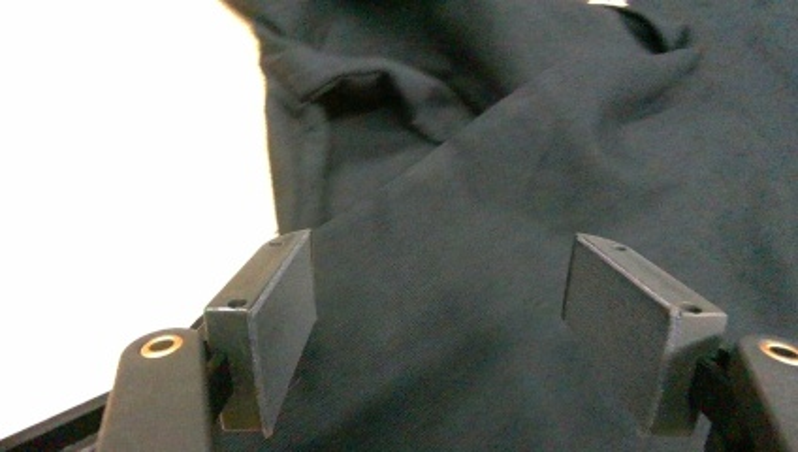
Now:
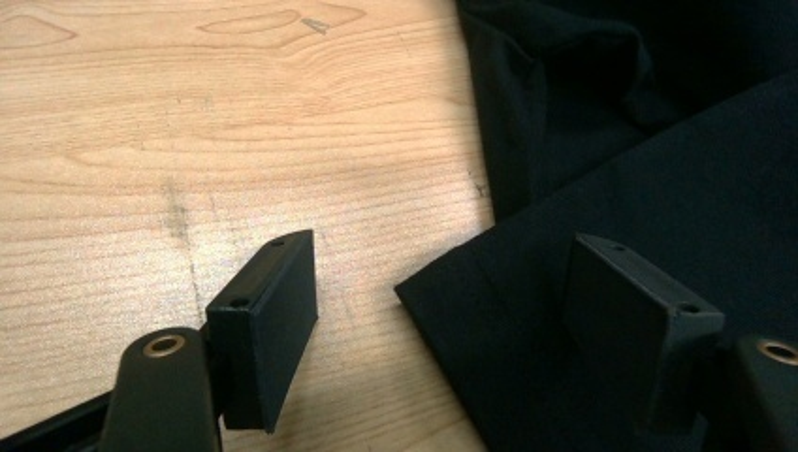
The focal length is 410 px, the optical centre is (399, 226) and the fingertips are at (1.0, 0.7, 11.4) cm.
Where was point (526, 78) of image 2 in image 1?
[301, 121]
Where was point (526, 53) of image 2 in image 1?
[296, 99]
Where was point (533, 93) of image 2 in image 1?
[311, 134]
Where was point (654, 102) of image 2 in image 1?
[449, 118]
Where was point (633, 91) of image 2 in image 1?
[422, 111]
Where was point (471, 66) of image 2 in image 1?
[266, 116]
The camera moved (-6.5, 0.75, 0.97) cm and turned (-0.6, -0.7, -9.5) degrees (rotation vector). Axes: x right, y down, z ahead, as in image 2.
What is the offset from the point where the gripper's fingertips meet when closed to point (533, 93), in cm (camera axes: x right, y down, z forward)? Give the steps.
In image 1: (311, 134)
Lens distortion: small
With the camera's turn undone = (311, 134) rotated by (0.6, 0.7, 9.5) degrees = (333, 117)
Disparity in x = 333 - 533 = -200 px
Pixels from centre = 333 - 399 = -66 px
Depth = (focal length * move right - pixels from centre * move ahead) / disparity = (410 * (-6.5) - (-66) * 0.97) / (-200) = (-2665 - (-64.02)) / (-200) = -2600.98 / (-200) = 13.0 cm
Right of the camera = (x - centre x) * depth / focal length = (533 - 399) * 13.0 / 410 = 4.2 cm
Down from the camera = (y - centre y) * depth / focal length = (93 - 226) * 13.0 / 410 = -4.2 cm
Offset = (right, down, depth) - fingertips = (4.2, -4.2, 13.0) - (1.0, 0.7, 11.4) = (3.2, -4.9, 1.6) cm
If I closed now, would that point be between the fingertips? no
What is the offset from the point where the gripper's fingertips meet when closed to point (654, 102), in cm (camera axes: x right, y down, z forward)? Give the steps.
In image 1: (449, 118)
Lens distortion: small
With the camera's turn undone = (449, 118) rotated by (0.6, 0.7, 9.5) degrees = (472, 123)
Disparity in x = 472 - 654 = -182 px
Pixels from centre = 472 - 399 = 73 px
Depth = (focal length * move right - pixels from centre * move ahead) / disparity = (410 * (-6.5) - 73 * 0.97) / (-182) = (-2665 - 70.81) / (-182) = -2735.81 / (-182) = 15.0 cm
Right of the camera = (x - centre x) * depth / focal length = (654 - 399) * 15.0 / 410 = 9.3 cm
Down from the camera = (y - centre y) * depth / focal length = (102 - 226) * 15.0 / 410 = -4.5 cm
Offset = (right, down, depth) - fingertips = (9.3, -4.5, 15.0) - (1.0, 0.7, 11.4) = (8.3, -5.2, 3.6) cm
If I closed now, would that point be between the fingertips? no
